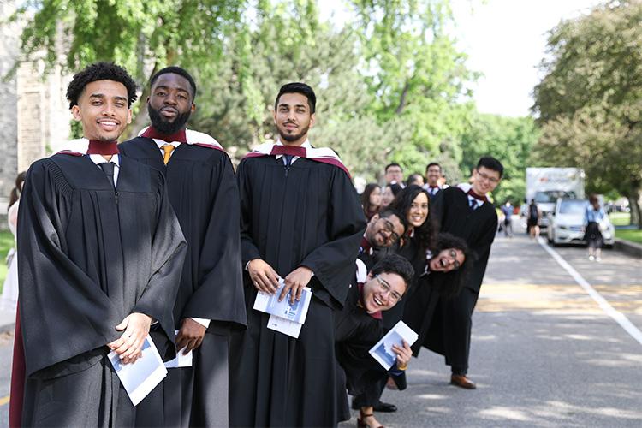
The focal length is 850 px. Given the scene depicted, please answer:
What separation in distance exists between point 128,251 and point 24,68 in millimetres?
37999

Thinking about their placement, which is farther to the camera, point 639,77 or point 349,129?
point 349,129

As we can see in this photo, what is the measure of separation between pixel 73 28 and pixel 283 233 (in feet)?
37.6

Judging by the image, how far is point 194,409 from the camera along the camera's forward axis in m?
4.10

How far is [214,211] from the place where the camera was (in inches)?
163

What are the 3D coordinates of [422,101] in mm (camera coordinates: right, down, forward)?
(5788, -6423, 48594)

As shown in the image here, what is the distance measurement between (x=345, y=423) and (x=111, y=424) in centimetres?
318

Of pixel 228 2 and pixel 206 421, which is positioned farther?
pixel 228 2

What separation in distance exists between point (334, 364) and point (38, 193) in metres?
2.06

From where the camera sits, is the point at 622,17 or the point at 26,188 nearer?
the point at 26,188

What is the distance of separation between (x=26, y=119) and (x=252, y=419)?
38.2 metres

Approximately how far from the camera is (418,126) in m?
48.2

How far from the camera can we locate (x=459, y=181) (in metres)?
77.4

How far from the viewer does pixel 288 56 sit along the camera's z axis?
107ft

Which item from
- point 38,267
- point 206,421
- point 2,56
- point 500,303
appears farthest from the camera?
point 2,56

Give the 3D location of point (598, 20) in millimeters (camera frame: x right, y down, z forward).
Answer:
(7828, -5440, 24000)

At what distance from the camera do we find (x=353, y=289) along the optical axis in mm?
5691

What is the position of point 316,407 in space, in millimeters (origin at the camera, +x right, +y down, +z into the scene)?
(-26, 1049, 4629)

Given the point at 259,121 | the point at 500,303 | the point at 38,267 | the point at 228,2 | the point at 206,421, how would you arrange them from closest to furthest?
the point at 38,267 → the point at 206,421 → the point at 500,303 → the point at 228,2 → the point at 259,121

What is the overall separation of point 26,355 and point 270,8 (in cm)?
1290

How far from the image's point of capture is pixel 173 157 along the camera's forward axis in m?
4.21

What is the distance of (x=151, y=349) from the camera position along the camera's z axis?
347 centimetres

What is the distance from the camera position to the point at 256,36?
1723 cm
